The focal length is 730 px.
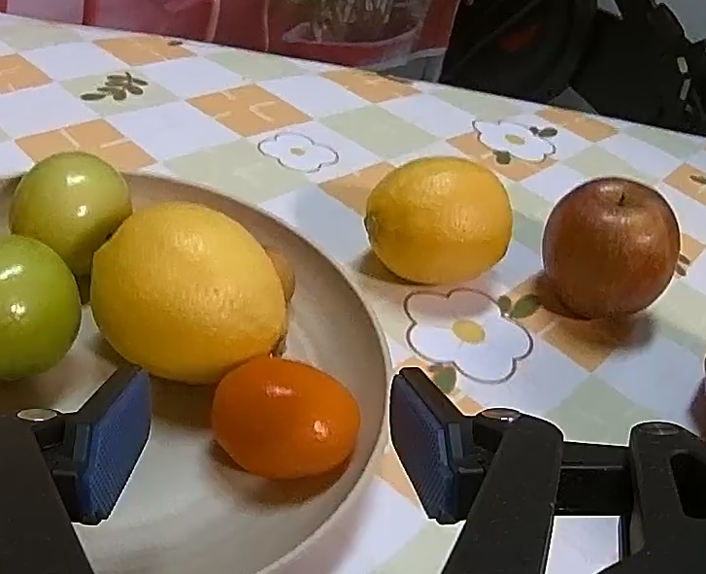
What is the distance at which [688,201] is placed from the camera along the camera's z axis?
1.446 ft

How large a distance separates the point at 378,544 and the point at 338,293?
0.092 metres

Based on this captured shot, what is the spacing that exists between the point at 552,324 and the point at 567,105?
123.5 centimetres

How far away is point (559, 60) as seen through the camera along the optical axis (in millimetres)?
1341

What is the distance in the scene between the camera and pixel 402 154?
15.86 inches

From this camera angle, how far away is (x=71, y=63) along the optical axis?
41.4 cm

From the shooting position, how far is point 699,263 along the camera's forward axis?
1.240 feet

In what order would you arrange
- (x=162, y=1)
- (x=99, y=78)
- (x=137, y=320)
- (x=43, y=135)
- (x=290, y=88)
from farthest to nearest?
1. (x=162, y=1)
2. (x=290, y=88)
3. (x=99, y=78)
4. (x=43, y=135)
5. (x=137, y=320)

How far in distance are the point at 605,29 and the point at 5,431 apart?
138.4 centimetres

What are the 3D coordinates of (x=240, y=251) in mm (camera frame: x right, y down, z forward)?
(-34, -11, 219)

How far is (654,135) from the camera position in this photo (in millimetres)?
521

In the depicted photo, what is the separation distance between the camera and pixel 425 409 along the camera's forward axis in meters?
0.124

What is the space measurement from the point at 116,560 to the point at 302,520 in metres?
0.052

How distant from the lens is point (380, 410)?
221 mm

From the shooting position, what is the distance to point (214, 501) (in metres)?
0.205

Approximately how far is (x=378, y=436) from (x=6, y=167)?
22.5 cm

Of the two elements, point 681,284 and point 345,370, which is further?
point 681,284

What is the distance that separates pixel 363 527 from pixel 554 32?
1.297 meters

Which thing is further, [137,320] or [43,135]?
[43,135]

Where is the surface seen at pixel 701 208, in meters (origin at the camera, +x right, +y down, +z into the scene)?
(0.230, -0.046, 0.436)

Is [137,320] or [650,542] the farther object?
[137,320]

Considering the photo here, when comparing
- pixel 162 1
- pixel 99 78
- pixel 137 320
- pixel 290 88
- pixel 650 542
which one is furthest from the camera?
pixel 162 1

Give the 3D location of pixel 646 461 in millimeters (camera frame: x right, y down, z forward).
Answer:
(40, 24, 92)
